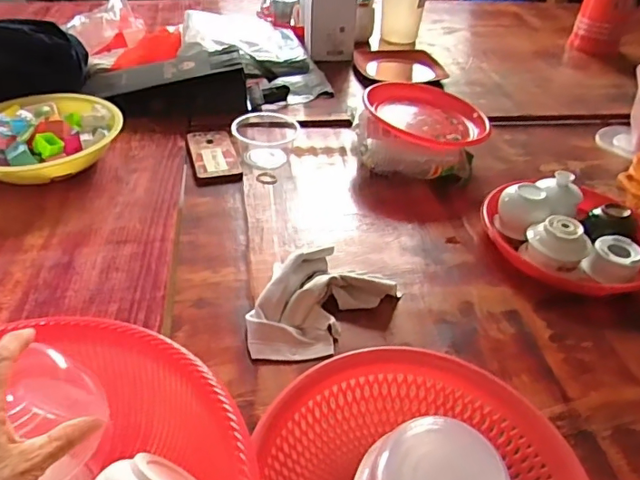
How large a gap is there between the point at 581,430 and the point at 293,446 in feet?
0.996

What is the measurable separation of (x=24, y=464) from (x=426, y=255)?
1.781ft

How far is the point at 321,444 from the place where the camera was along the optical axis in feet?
1.554

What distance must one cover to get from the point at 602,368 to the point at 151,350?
1.607ft

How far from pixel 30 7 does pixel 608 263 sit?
1.676 m

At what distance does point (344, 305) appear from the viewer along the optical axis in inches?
25.09

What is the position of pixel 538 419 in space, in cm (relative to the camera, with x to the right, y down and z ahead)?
(18.3, 15.1, 43.3)

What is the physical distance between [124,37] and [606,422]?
1.202 meters

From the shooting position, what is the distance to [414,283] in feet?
2.236

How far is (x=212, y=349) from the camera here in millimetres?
588

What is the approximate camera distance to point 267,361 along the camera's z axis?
574 mm

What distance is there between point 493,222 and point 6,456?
26.46 inches

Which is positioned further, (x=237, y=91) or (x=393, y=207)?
(x=237, y=91)

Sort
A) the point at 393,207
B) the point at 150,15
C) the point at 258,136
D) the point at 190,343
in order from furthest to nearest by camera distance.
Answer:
1. the point at 150,15
2. the point at 258,136
3. the point at 393,207
4. the point at 190,343

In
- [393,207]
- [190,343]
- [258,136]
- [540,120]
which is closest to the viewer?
[190,343]

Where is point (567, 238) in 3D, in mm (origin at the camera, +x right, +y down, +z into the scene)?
(321, -2, 668)

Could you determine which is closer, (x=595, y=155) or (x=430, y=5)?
(x=595, y=155)

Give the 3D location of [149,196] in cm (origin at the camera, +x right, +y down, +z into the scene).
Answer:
(-26.5, -6.8, 80.2)

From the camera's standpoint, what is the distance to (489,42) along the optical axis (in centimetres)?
139.7

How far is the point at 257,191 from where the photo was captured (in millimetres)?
829

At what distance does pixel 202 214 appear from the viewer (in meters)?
0.773

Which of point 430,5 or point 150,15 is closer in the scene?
point 150,15

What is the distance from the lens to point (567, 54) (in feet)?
4.560
